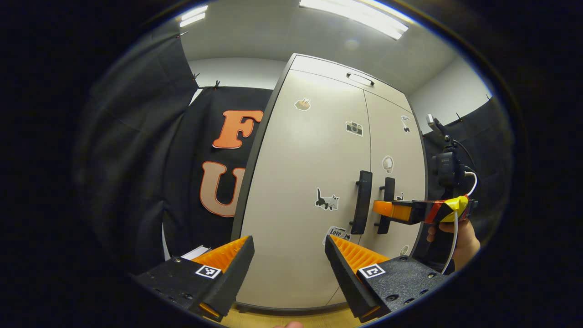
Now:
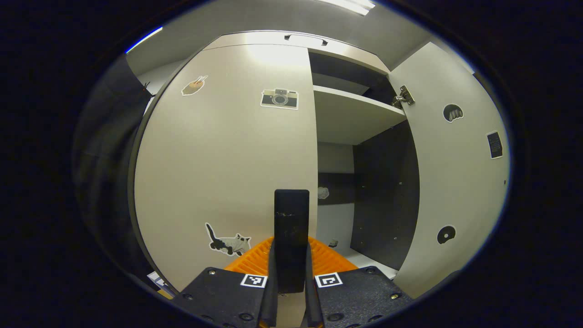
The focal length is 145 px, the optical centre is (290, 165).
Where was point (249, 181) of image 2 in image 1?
[342, 167]
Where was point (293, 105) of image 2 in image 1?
[360, 133]
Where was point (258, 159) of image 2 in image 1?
[346, 157]
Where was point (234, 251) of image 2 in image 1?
[327, 206]
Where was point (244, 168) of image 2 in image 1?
[340, 160]
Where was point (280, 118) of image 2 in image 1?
[355, 141]
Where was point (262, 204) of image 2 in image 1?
[346, 179]
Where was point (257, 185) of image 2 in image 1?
[345, 169]
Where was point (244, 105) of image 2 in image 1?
[338, 128]
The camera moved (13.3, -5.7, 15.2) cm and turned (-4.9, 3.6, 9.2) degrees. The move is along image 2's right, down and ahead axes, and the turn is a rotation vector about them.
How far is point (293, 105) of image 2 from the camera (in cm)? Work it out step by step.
In image 1: (360, 133)
Lens distortion: too large to triangulate
Depth ≈ 17.6 cm
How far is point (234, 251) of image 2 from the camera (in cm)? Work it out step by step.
In image 1: (327, 206)
Lens distortion: too large to triangulate
Depth ≈ 13.1 cm
